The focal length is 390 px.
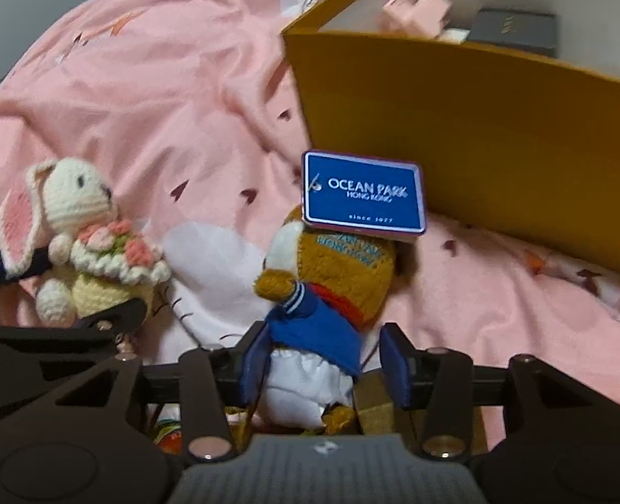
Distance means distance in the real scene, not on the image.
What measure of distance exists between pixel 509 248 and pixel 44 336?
9.56 inches

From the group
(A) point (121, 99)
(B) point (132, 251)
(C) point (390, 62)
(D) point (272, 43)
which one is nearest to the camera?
(C) point (390, 62)

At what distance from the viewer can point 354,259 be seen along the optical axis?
165 millimetres

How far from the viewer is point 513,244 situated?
0.212 metres

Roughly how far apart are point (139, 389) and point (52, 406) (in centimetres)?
2.1

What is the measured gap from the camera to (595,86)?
0.119 metres

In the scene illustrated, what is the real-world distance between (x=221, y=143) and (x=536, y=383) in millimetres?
234

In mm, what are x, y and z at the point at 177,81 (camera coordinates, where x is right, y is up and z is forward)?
(-109, 138, 292)

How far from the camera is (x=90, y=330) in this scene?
0.522ft

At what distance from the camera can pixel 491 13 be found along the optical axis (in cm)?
28.1

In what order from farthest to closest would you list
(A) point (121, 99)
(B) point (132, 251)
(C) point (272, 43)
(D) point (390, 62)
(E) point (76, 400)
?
1. (C) point (272, 43)
2. (A) point (121, 99)
3. (B) point (132, 251)
4. (D) point (390, 62)
5. (E) point (76, 400)

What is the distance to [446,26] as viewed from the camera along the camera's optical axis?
320 mm

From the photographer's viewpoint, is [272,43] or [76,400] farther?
[272,43]

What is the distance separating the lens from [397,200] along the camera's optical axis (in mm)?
177

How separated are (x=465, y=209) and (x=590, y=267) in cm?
8.5

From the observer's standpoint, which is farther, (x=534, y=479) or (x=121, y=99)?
(x=121, y=99)

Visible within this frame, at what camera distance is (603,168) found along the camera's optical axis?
0.474 feet

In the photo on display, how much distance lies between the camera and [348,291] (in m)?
0.158

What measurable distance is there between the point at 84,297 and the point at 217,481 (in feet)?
0.601

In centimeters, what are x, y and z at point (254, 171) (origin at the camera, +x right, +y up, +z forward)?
(-3.7, 5.3, 26.0)

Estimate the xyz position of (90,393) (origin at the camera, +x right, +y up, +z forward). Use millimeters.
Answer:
(-46, -30, 71)

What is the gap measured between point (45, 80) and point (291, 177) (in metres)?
0.223

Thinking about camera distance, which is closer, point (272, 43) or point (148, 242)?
point (148, 242)
